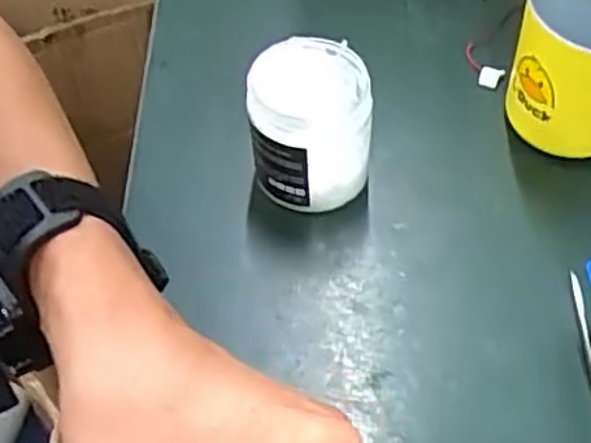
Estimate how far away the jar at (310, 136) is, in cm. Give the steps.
Edge pixels: (309, 36), (309, 213)
Real size ≈ 11.1 cm
Apparent size = 213 - 36 = 177 px
Focal length ≈ 750 px
Depth = focal length * real size / apparent size = 750 * 11.1 / 177 = 47.0 cm
